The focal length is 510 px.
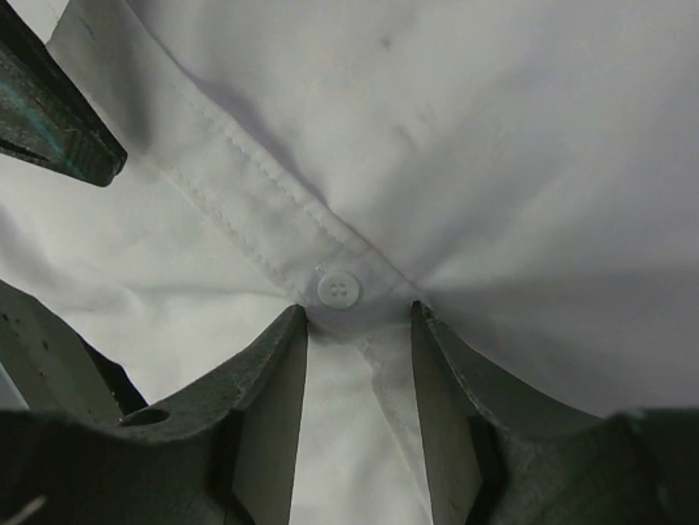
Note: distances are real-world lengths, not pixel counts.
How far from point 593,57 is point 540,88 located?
0.036ft

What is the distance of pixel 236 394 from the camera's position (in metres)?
0.086

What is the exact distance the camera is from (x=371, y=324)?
0.143 m

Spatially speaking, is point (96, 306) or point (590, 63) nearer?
point (590, 63)

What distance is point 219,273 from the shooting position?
15.1 centimetres

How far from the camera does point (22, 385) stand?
35.2 centimetres

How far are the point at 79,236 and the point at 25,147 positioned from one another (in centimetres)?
6.2

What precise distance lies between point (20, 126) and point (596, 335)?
13.9 cm

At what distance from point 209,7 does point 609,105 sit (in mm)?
92

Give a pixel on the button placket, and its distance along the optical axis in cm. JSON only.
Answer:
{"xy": [358, 313], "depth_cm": 14.1}

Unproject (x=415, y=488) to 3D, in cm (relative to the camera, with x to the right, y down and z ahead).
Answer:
(2.0, 6.9, 15.7)

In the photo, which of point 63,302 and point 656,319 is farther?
point 63,302

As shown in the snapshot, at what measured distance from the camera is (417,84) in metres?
0.108

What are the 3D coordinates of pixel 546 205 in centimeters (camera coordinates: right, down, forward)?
(4.3, -1.2, 11.0)

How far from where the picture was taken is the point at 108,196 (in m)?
0.160

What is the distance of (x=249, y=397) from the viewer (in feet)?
0.276

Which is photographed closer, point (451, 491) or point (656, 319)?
point (451, 491)

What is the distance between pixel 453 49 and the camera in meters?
0.103
